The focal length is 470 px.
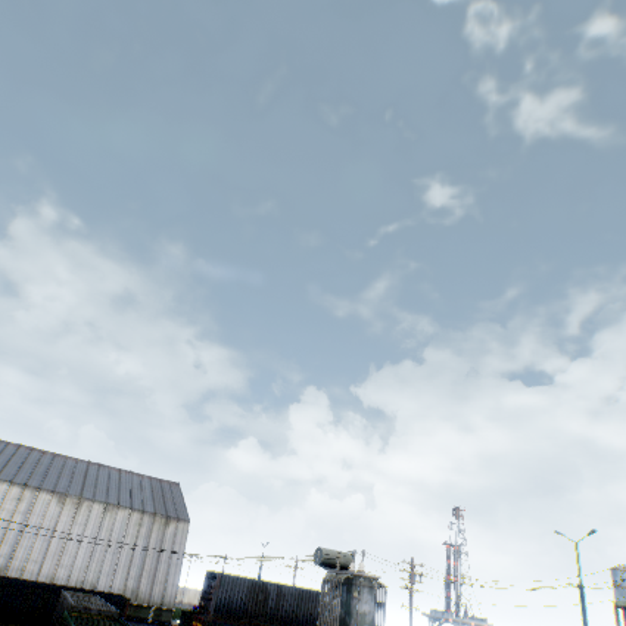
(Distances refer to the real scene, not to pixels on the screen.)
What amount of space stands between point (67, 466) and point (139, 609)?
2084cm

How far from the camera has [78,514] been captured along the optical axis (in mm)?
48812

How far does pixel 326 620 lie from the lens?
17.8m

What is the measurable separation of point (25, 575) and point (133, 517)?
1166cm

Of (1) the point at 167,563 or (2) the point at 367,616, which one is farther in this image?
(1) the point at 167,563

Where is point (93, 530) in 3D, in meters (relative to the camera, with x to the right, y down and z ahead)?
(-24.35, 24.54, 48.58)

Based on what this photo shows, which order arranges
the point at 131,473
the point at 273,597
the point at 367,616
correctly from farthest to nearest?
the point at 131,473, the point at 273,597, the point at 367,616

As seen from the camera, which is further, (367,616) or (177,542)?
(177,542)

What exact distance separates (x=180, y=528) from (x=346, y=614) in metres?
42.3

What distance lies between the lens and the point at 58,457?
194 feet

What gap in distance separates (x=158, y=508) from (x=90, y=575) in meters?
10.4

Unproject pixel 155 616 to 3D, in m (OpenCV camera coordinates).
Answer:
(-17.01, 32.98, 46.68)

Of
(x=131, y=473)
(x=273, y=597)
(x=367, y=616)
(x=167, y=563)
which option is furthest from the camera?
(x=131, y=473)

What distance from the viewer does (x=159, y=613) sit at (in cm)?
4700

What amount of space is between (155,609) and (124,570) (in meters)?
5.26

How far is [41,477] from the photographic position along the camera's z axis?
5121 cm

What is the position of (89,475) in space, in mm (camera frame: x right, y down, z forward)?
(-28903, 21381, 57160)

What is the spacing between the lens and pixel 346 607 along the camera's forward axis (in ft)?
58.6

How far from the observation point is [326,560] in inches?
795

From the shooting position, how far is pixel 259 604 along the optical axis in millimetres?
31483

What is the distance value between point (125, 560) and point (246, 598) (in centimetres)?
2457

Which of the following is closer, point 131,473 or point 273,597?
point 273,597

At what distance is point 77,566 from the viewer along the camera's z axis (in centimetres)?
4576
